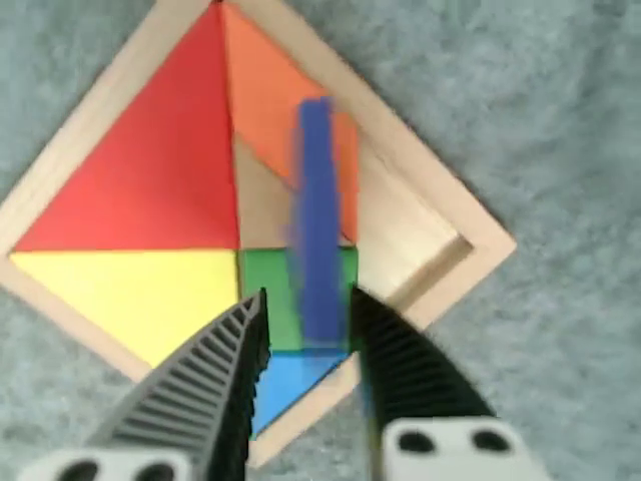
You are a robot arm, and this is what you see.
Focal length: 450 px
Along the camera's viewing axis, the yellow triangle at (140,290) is 14.3 cm out.
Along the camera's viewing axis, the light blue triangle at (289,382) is 15.5 cm out.
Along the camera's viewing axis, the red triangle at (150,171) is 13.1 cm out.
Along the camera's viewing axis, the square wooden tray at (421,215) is 14.1 cm out.
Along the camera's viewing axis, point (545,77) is 13.2 cm out.
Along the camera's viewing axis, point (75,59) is 13.1 cm out.
